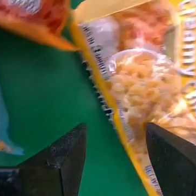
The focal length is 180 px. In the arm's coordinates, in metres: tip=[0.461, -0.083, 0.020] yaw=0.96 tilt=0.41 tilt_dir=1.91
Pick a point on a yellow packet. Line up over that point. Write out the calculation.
Yellow packet: pixel (170, 92)
Going straight down, the gripper lands at: (116, 130)
Gap right in the image ≈ 0.029 m
Gap up in the image ≈ 0.023 m
Image right, in the arm's axes = (cos(yaw), sin(yaw)) = (cos(0.96), sin(0.96)) = (0.574, 0.819)
Image up, in the arm's axes = (-sin(yaw), cos(yaw)) = (-0.819, 0.574)
Move = gap right · image right + gap up · image up = 0.029 · (0.574, 0.819) + 0.023 · (-0.819, 0.574) = (-0.002, 0.037) m
New position = tip + move = (0.461, -0.083) + (-0.002, 0.037) = (0.459, -0.046) m
Length of the move = √((-0.002)² + 0.037²) = 0.037 m
Lined up to begin with (within 0.02 m)? 0.037 ≥ 0.02, so no
